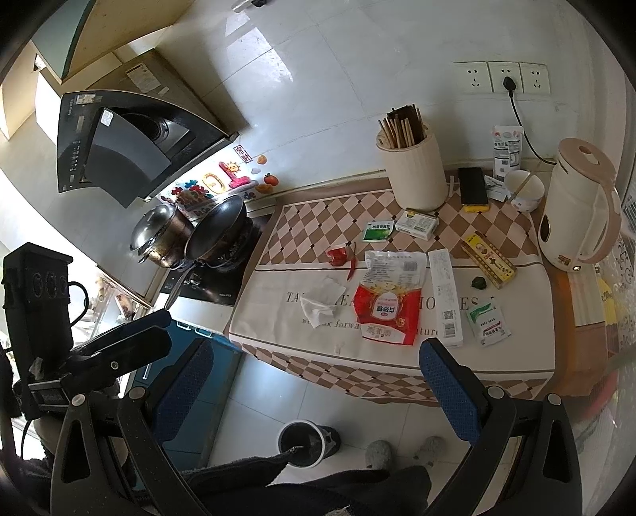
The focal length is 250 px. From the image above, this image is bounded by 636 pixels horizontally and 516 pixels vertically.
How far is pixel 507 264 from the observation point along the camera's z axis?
0.396 meters

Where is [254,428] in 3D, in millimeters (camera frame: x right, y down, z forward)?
(-375, 971, 1222)

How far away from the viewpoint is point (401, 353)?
0.418m

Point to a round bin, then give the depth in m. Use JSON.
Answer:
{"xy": [304, 442], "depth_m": 0.987}

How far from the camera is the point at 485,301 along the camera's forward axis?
1.268ft

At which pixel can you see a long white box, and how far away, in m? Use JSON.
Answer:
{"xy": [445, 298], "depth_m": 0.405}

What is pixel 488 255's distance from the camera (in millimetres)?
430

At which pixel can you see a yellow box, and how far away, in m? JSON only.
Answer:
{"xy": [489, 258], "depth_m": 0.425}

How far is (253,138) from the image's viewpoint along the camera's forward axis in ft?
2.435

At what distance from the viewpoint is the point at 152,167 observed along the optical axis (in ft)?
2.017

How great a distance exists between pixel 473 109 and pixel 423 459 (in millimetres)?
1247

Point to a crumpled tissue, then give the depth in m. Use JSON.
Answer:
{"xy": [318, 303], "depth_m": 0.577}

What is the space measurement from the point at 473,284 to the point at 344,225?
15.83 inches

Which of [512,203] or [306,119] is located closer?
[512,203]

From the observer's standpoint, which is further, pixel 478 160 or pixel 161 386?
pixel 478 160

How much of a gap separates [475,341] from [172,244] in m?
1.139

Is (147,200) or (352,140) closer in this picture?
(352,140)

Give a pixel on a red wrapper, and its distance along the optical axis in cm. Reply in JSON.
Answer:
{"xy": [337, 255], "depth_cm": 62.8}

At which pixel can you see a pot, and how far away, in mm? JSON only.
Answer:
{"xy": [159, 234], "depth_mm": 910}

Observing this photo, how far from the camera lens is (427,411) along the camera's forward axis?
2.916ft

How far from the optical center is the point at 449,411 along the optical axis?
8.0 centimetres

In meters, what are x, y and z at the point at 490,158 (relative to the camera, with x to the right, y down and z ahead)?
(0.495, -0.309, 0.528)

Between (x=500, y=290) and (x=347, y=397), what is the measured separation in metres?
0.983
